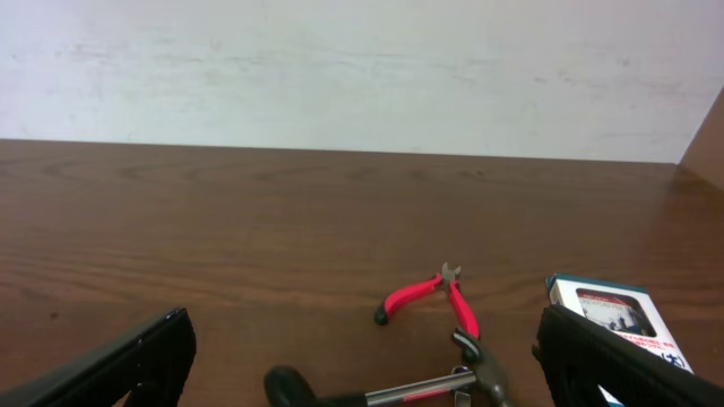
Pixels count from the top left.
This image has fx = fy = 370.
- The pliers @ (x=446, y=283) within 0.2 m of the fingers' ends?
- No.
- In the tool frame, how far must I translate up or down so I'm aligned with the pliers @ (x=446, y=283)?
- 0.143 m down.
